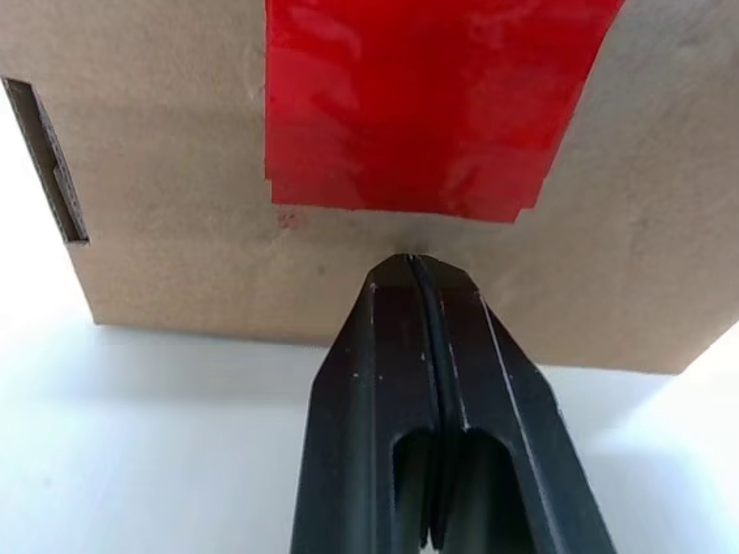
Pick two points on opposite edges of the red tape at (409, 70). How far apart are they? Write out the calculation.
Physical size ≈ 4.3 cm
Opposite edges: (266, 58), (583, 85)
Size in the image = √((583 - 266)² + (85 - 58)²) = 318 px
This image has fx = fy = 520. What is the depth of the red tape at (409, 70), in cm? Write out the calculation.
Depth = focal length · physical size / size in the image = 520 · 4.3 / 318 = 7.0 cm
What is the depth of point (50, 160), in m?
0.078
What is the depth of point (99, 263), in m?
0.094
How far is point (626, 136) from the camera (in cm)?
7.7
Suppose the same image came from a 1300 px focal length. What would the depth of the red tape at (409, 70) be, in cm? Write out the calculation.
Depth = focal length · physical size / size in the image = 1300 · 4.3 / 318 = 17.6 cm
